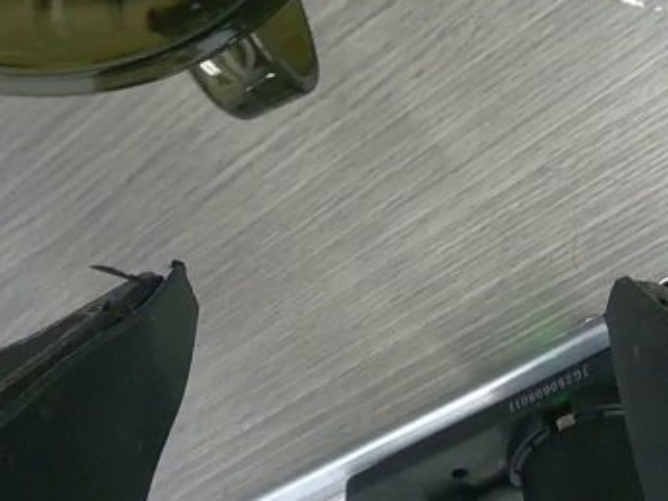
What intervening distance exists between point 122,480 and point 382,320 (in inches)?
5.61

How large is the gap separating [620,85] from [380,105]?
0.065 m

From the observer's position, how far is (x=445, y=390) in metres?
0.276

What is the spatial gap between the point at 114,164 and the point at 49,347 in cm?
12.3

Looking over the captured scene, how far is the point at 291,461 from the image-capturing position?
12.12 inches

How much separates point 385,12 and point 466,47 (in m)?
0.023

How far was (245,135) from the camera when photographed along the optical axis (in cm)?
21.0

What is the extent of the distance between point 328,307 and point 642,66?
0.123 meters

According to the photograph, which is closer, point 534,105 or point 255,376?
point 534,105

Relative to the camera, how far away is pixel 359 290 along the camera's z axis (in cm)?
24.6

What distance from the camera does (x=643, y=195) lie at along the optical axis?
0.215 metres

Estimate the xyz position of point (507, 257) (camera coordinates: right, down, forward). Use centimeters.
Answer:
(5.4, 0.2, 23.4)

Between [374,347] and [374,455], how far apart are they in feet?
0.206

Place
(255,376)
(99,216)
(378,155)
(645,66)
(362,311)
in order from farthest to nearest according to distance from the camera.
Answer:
(255,376) > (362,311) > (99,216) > (378,155) > (645,66)

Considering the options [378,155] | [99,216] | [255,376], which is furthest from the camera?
[255,376]

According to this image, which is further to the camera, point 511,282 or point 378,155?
point 511,282

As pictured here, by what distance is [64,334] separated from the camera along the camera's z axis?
11.1 cm

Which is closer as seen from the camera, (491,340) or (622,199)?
(622,199)

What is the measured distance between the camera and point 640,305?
125 mm

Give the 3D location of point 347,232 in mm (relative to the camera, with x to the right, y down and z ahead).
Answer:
(4, -6, 230)

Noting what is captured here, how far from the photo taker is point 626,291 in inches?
5.20

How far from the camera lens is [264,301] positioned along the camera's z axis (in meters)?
0.251

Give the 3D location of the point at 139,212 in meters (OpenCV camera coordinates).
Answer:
(-0.057, -0.011, 0.230)
